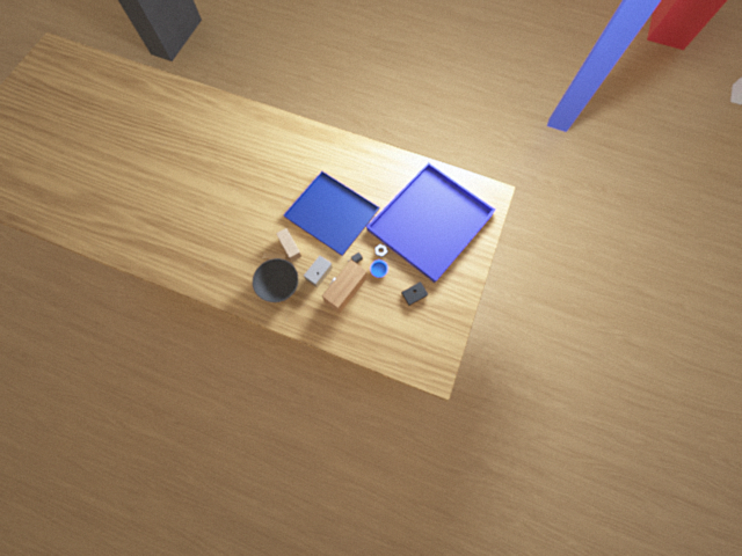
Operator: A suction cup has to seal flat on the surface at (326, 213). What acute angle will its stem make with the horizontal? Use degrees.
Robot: 90
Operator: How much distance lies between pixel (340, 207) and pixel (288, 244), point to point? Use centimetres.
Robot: 21.5
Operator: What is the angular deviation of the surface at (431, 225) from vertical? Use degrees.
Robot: 90
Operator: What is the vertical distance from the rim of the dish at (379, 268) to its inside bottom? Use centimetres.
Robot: 1.1
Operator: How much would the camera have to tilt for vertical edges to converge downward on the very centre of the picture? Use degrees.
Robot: 19
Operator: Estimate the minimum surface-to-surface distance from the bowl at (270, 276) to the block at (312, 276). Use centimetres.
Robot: 1.5
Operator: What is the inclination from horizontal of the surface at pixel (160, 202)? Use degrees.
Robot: 0
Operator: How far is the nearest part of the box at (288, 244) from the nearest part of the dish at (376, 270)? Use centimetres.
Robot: 21.7
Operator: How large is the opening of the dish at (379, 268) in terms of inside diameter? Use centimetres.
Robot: 4.4
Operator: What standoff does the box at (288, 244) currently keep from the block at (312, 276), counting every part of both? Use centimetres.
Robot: 5.6
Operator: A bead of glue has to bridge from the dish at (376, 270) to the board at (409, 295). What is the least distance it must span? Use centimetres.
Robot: 7.2
